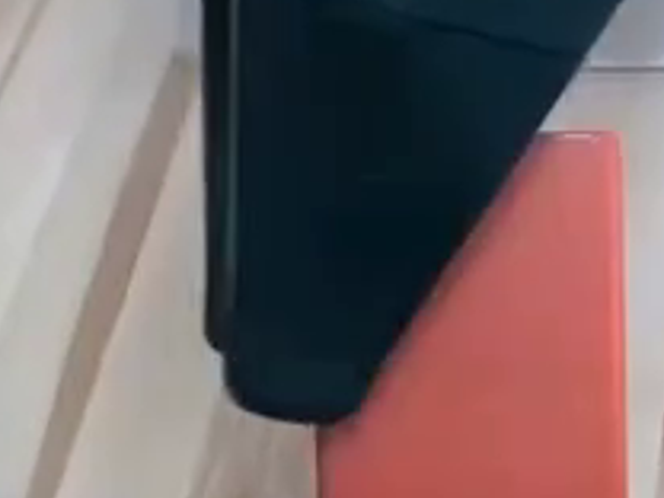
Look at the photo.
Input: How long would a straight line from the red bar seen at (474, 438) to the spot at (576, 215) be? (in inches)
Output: 0.9 in.
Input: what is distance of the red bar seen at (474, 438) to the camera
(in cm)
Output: 9.3 cm.
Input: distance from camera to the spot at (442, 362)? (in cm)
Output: 9.4 cm.
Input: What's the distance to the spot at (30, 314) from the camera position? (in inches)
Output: 14.1 in.
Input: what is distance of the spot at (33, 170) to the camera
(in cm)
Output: 39.3 cm.
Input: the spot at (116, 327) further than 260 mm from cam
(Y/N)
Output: Y.
